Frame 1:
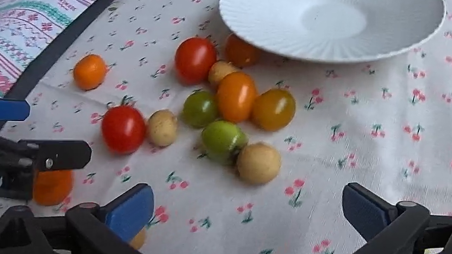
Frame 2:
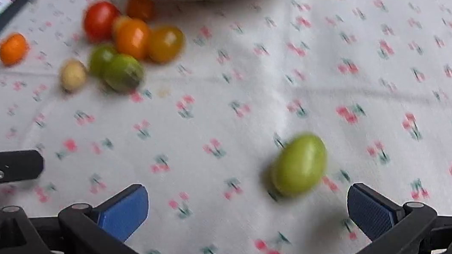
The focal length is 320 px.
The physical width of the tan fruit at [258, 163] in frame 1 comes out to 29 millimetres.
